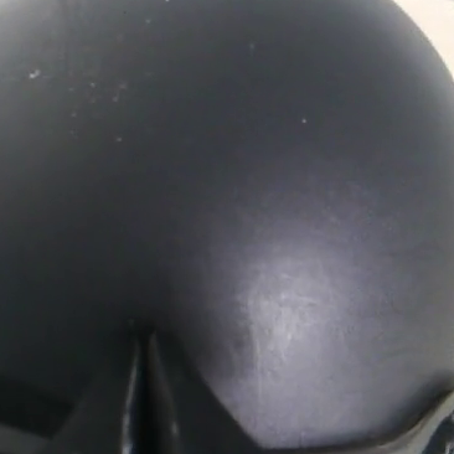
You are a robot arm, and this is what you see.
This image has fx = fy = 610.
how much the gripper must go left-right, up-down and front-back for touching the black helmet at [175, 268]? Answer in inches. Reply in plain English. Measured from the fingertips in the gripper frame, the black helmet at [175, 268] lies 0.2 in to the right, 0.9 in up and 0.2 in forward.
